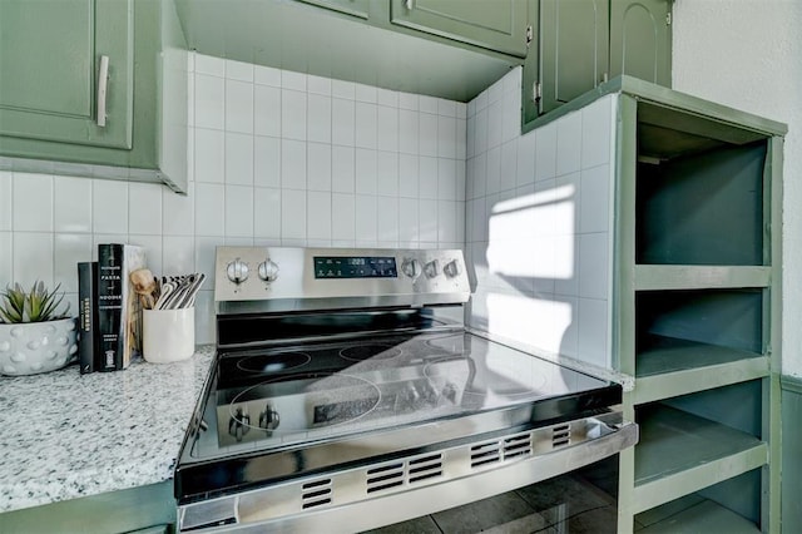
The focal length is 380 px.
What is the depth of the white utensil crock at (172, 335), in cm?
96.5
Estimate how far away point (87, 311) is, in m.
0.90
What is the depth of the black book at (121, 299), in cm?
90.9
